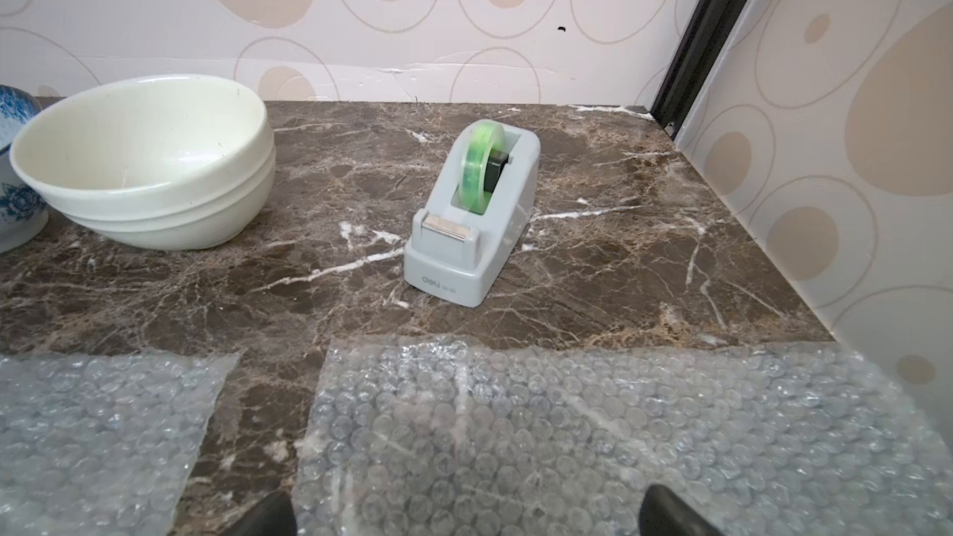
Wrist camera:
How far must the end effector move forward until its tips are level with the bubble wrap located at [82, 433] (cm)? around 5.3 cm
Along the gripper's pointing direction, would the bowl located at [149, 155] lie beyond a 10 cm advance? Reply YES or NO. YES
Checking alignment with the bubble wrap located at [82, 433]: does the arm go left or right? left
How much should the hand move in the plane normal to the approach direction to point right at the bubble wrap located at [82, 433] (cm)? left: 17.1 cm and down: 3.0 cm
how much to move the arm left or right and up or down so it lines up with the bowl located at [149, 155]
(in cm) left: 21.4 cm and up: 6.5 cm
